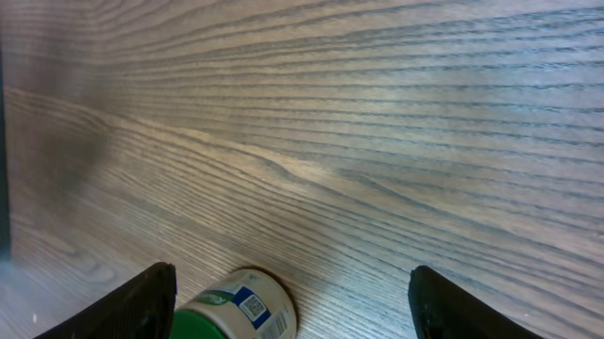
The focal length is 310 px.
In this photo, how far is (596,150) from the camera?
5.21 inches

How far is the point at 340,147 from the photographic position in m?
0.185

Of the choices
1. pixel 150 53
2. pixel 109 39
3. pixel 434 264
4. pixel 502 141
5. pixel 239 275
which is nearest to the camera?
pixel 502 141

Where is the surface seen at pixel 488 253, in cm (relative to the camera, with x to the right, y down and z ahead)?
(9.7, 4.4, 15.6)

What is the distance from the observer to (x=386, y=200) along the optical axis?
0.176m

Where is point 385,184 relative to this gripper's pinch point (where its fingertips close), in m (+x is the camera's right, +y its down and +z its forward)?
(0.049, -0.026, 0.081)

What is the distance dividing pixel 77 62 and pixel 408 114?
1.028 ft

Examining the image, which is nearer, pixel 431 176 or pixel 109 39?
pixel 431 176

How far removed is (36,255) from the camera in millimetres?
385

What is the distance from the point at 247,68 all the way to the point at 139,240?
0.194 m

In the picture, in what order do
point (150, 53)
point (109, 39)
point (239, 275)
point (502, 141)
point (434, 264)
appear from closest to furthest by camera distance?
1. point (502, 141)
2. point (434, 264)
3. point (239, 275)
4. point (150, 53)
5. point (109, 39)

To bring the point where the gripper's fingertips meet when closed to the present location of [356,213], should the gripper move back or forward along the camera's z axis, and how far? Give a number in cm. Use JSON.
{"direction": "forward", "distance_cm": 9.1}

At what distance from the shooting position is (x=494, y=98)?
5.78 inches

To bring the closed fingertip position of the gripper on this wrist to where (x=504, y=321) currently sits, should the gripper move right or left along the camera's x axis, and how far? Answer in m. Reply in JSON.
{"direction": "right", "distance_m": 0.042}

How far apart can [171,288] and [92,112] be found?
0.275 meters

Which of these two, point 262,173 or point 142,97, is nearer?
point 262,173

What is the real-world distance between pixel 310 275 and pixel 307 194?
5.5cm

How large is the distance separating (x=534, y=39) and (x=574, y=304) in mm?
125

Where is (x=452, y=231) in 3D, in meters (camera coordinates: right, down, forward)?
(0.081, 0.033, 0.162)

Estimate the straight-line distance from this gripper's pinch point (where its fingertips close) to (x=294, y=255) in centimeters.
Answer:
11.7

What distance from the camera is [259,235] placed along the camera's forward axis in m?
0.220

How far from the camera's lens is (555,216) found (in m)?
0.141

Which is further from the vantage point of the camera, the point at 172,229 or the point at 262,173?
the point at 172,229

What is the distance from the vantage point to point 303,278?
0.682ft

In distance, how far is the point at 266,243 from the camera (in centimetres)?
21.8

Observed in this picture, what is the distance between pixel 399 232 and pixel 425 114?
6.7cm

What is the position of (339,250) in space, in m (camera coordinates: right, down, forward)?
(0.025, 0.052, 0.193)
